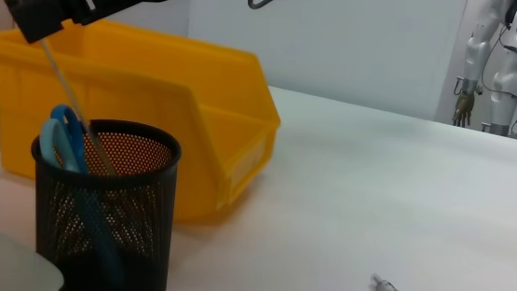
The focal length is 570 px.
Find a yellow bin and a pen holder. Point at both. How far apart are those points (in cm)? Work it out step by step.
Yellow bin: pixel (212, 90), depth ≈ 53.8 cm
Pen holder: pixel (102, 225), depth ≈ 30.7 cm
Difference in the image plane ≈ 9.4 cm
Depth difference = 53.8 - 30.7 = 23.1 cm
Distance = sqrt(difference in the image plane^2 + depth difference^2) = sqrt(9.4^2 + 23.1^2) = 24.9 cm
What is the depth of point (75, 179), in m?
0.295
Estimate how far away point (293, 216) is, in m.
0.495
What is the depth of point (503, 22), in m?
2.047
